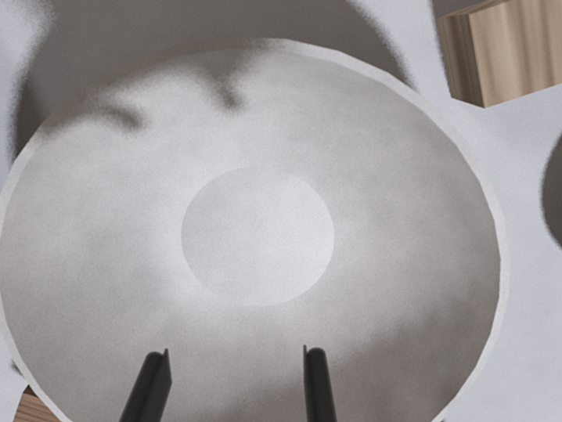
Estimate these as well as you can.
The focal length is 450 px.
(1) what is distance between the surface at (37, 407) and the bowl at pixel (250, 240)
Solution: 11.3 cm.
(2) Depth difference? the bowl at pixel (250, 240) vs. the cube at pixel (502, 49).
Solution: 5.3 cm.
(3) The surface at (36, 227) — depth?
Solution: 15.4 cm.
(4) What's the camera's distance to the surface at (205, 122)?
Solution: 17.2 cm.
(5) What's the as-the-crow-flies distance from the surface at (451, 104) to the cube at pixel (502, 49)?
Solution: 3.9 cm.
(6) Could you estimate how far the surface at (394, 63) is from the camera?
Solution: 18.0 cm.
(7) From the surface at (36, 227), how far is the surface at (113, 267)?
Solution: 4.2 cm.
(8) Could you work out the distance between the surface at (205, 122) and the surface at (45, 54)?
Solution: 6.9 cm.
